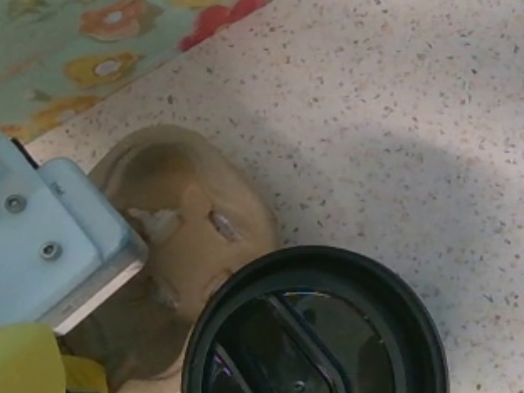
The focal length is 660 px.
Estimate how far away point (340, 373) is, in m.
0.199
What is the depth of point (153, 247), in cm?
32.0
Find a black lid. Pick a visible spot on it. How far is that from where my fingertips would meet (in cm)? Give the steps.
Where the fingertips would meet: pixel (361, 355), depth ≈ 9.3 cm
Black lid: pixel (318, 388), depth ≈ 20.1 cm
Ahead = object depth − fingertip depth = 20.1 − 9.3 = 10.8 cm
Right of the fingertips ≈ -1.2 cm
Down from the fingertips ≈ 5.1 cm
Straight-line distance = √(ahead² + right² + down²) = √(10.8² + (-1.2)² + 5.1²) = 12.0 cm
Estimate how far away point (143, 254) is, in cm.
20.7
